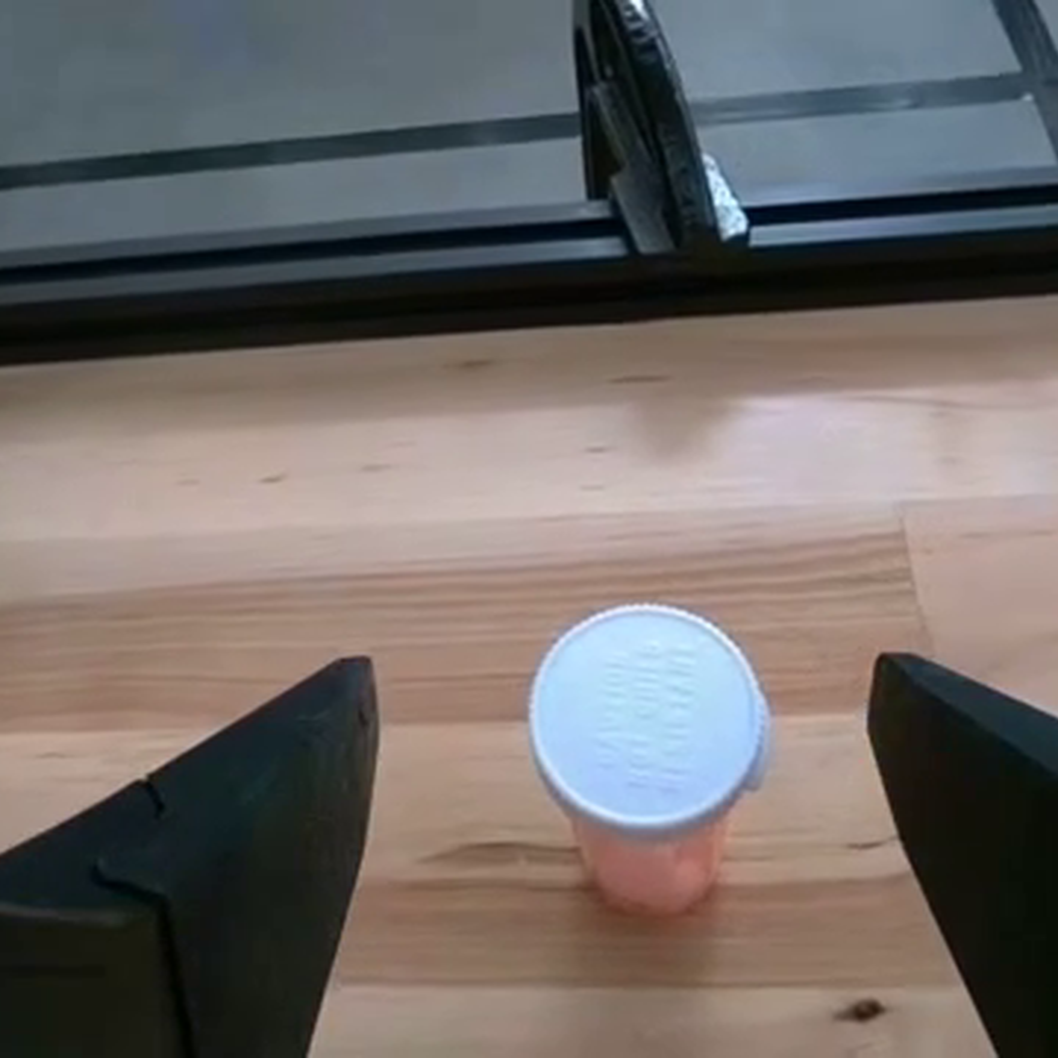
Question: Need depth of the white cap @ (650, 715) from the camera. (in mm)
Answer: 106 millimetres

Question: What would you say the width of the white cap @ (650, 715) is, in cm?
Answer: 2.6 centimetres

